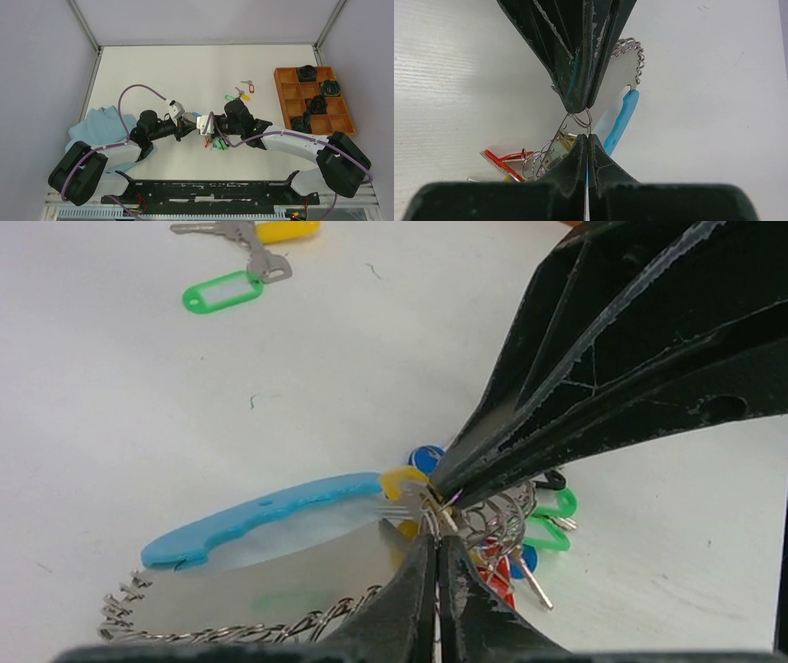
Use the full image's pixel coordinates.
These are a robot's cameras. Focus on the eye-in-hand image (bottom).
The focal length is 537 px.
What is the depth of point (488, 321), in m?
0.357
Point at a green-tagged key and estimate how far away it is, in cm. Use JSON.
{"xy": [219, 291], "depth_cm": 32.1}
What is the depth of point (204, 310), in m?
0.312
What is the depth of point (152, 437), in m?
0.264
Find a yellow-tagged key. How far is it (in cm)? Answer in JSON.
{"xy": [286, 228], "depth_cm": 35.4}
